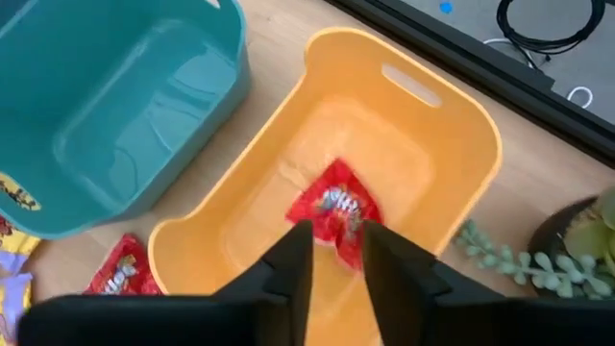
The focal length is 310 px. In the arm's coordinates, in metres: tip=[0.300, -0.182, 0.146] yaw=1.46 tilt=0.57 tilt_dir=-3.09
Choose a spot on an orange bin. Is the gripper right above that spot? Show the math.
Orange bin: pixel (417, 143)
Spot straight below the gripper: (338, 234)
Error right in the image ≈ 0.066 m
Error up in the image ≈ 0.074 m
Image right, in the arm's axes = (cos(yaw), sin(yaw)) = (cos(1.46), sin(1.46)) = (0.111, 0.994)
Image up, in the arm's axes = (-sin(yaw), cos(yaw)) = (-0.994, 0.111)
Move = error right × image right + error up × image up = 0.066 × (0.111, 0.994) + 0.074 × (-0.994, 0.111) = (-0.066, 0.074) m
Goal = tip + move = (0.300, -0.182) + (-0.066, 0.074) = (0.234, -0.108) m
Length of the move = √((-0.066)² + 0.074²) = 0.099 m
Lined up (within 0.02 m)? 0.099 ≥ 0.02, so no
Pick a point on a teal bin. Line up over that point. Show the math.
Teal bin: pixel (125, 70)
Spot straight below the gripper: (338, 234)
Error right in the image ≈ -0.197 m
Error up in the image ≈ 0.150 m
Image right, in the arm's axes = (cos(yaw), sin(yaw)) = (cos(1.46), sin(1.46)) = (0.111, 0.994)
Image up, in the arm's axes = (-sin(yaw), cos(yaw)) = (-0.994, 0.111)
Move = error right × image right + error up × image up = -0.197 × (0.111, 0.994) + 0.150 × (-0.994, 0.111) = (-0.171, -0.179) m
Goal = tip + move = (0.300, -0.182) + (-0.171, -0.179) = (0.129, -0.361) m
Length of the move = √((-0.171)² + (-0.179)²) = 0.248 m
Lined up already (within 0.02 m)? 0.248 ≥ 0.02, so no
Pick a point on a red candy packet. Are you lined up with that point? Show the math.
Red candy packet: pixel (336, 203)
Spot straight below the gripper: (338, 234)
Error right in the image ≈ -0.001 m
Error up in the image ≈ 0.023 m
Image right, in the arm's axes = (cos(yaw), sin(yaw)) = (cos(1.46), sin(1.46)) = (0.111, 0.994)
Image up, in the arm's axes = (-sin(yaw), cos(yaw)) = (-0.994, 0.111)
Move = error right × image right + error up × image up = -0.001 × (0.111, 0.994) + 0.023 × (-0.994, 0.111) = (-0.023, 0.002) m
Goal = tip + move = (0.300, -0.182) + (-0.023, 0.002) = (0.277, -0.180) m
Length of the move = √((-0.023)² + 0.002²) = 0.023 m
Lined up (within 0.02 m)? 0.023 ≥ 0.02, so no
